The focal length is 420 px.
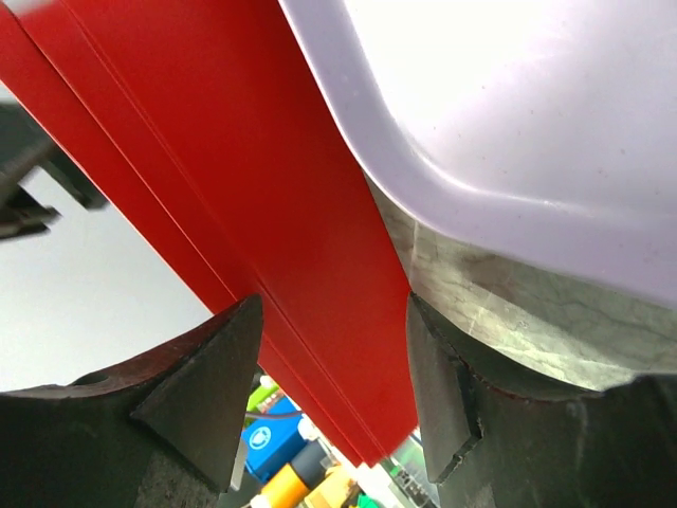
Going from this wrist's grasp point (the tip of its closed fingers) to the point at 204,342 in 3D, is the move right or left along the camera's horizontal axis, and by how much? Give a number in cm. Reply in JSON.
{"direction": "left", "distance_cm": 2.8}

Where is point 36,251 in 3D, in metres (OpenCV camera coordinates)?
(-0.510, -0.001, 0.676)

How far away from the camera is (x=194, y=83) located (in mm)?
113

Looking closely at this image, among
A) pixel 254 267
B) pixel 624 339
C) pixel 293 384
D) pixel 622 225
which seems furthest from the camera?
pixel 293 384

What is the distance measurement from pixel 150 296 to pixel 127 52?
2.605 feet

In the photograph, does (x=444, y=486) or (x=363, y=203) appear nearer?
(x=444, y=486)

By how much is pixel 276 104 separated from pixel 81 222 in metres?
0.713

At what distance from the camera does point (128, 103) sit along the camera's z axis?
4.23 inches

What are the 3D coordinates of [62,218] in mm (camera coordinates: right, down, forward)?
(-469, -55, 681)

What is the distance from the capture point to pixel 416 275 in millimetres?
180

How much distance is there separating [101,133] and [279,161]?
50 mm

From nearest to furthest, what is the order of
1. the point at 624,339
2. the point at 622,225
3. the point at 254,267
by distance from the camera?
the point at 622,225 < the point at 624,339 < the point at 254,267

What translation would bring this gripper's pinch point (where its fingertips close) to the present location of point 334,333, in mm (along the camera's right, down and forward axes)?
(0, 15, 23)

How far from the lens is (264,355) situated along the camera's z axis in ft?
0.530

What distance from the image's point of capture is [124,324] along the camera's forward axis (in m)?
0.799

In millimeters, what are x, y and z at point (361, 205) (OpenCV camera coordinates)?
(6, -18, 159)

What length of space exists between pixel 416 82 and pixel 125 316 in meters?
0.842

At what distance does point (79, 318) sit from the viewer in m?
0.748

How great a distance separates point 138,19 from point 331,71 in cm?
4.9

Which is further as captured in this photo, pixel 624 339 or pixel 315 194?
pixel 315 194

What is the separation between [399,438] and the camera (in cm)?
21.7

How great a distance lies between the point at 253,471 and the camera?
8.798 feet

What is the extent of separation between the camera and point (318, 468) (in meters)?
2.612

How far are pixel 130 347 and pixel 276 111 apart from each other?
83.5 cm

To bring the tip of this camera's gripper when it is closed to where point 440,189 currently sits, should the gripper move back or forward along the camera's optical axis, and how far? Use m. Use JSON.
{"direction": "back", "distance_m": 0.037}

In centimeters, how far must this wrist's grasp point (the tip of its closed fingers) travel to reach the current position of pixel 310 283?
1.4
